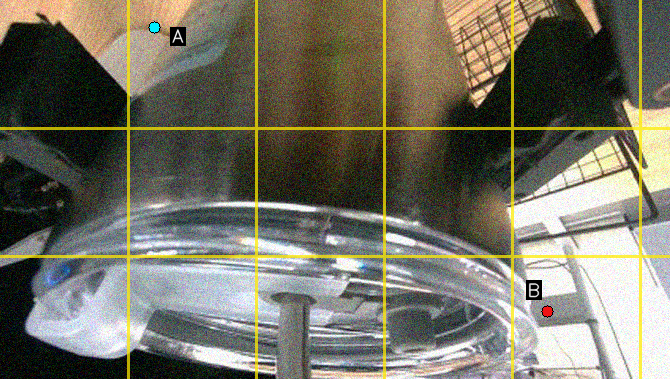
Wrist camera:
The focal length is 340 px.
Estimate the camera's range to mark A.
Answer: 28 cm
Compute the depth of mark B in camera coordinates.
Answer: 166 cm
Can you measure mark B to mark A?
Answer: 196 cm
